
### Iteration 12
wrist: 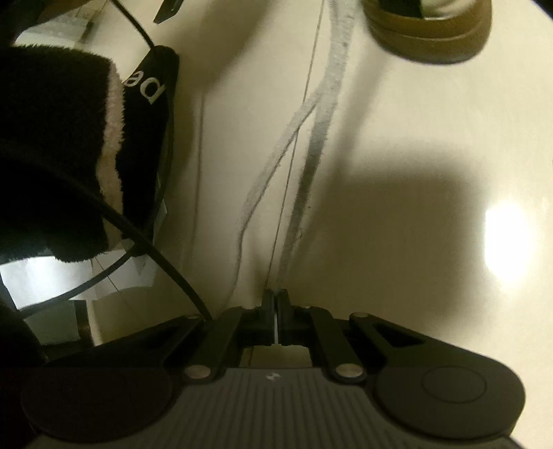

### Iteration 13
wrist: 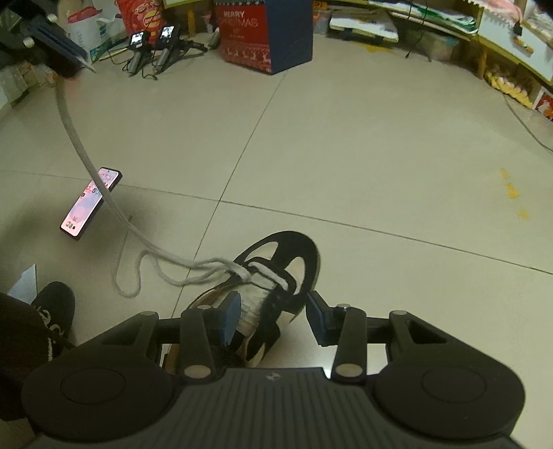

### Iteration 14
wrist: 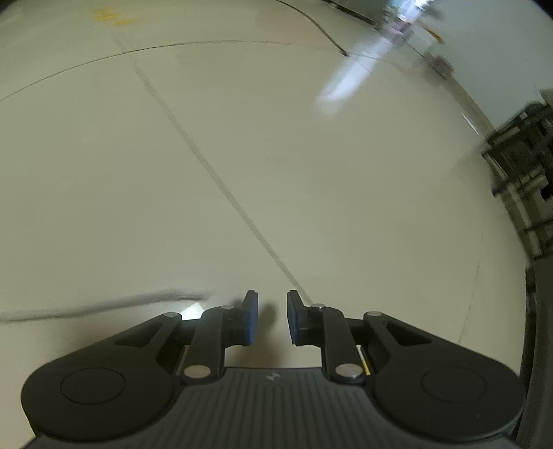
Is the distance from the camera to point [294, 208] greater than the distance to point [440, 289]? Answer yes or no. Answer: no
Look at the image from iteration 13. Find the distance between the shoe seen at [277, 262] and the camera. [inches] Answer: ~11.2 inches
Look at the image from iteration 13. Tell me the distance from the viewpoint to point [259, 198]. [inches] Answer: ~15.4 inches
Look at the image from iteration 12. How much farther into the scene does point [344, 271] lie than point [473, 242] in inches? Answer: ~1.5 inches
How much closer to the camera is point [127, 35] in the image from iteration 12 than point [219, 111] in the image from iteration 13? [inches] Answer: 8.6 inches
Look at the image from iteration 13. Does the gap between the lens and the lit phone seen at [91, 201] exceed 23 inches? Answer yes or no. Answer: no
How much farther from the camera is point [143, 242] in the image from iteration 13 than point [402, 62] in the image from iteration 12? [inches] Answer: 10.3 inches
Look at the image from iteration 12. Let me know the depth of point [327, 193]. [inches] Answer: ~5.1 inches
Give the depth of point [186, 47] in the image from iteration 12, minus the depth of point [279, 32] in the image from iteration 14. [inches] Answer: -5.9 inches
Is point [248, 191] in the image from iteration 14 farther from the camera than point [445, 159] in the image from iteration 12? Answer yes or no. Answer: yes
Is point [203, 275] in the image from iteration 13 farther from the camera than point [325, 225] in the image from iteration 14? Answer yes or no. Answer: yes
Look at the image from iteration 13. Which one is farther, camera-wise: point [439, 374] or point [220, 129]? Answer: point [220, 129]
